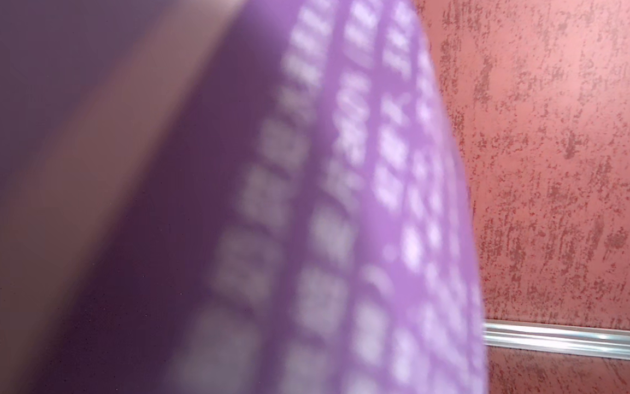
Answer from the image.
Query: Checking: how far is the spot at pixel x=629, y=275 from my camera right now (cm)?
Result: Approximately 63.2 cm.
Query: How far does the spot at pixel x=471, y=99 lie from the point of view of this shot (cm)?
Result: Approximately 55.4 cm.
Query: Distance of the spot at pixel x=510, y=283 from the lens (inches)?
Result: Approximately 27.4 in.
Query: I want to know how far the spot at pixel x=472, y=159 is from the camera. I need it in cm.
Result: Approximately 59.7 cm.
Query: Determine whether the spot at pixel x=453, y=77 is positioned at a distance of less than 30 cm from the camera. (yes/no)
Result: No.
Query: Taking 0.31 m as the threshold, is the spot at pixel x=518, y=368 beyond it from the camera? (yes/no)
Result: Yes.
